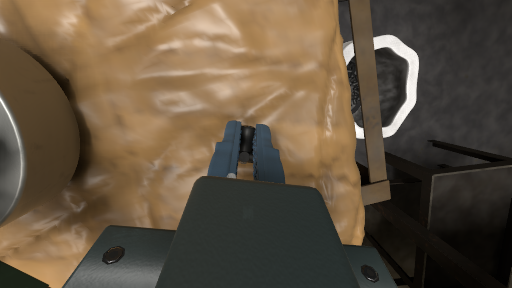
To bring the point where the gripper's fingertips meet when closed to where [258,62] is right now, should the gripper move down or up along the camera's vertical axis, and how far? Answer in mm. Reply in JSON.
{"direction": "up", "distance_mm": 55}

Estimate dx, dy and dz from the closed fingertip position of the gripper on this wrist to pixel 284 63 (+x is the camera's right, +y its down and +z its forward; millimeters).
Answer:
(30, -56, 2)

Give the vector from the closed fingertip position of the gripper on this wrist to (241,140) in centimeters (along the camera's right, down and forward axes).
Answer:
(-0.4, 0.7, -0.5)

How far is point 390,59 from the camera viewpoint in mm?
485

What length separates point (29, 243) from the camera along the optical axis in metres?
0.191

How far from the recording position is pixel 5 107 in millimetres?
121

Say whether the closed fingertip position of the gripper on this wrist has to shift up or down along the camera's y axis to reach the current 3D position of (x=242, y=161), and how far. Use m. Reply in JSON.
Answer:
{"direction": "down", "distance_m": 0.024}

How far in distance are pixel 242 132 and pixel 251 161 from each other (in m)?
0.025

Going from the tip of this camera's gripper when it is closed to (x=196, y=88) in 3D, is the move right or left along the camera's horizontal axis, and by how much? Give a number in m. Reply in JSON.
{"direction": "left", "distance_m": 0.041}

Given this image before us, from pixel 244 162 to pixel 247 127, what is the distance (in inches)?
1.11

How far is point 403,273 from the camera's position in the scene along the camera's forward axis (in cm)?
56.1

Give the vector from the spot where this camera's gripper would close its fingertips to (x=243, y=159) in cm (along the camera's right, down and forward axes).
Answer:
(-0.3, 2.2, -0.4)

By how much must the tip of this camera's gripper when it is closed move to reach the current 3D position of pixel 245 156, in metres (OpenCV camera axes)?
(-0.001, 0.020, -0.005)

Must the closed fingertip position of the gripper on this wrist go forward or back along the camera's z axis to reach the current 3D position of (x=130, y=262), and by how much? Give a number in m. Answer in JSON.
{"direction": "back", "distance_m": 0.117}

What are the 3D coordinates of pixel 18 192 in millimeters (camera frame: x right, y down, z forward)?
(-151, 31, 133)

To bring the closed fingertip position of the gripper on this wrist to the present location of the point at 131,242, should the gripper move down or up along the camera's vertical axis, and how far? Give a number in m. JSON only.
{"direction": "down", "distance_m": 0.036}

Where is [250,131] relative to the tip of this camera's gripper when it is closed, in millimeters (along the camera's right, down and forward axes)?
(3, 0, -9)

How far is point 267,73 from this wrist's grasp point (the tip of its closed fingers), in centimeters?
5.0

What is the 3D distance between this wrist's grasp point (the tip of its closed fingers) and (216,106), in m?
0.033
